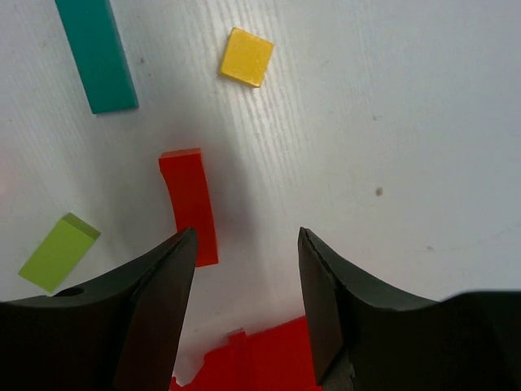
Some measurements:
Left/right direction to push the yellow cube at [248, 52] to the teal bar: left.
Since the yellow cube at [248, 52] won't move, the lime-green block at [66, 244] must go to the right in the image to meet it.
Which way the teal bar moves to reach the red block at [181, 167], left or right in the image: right.
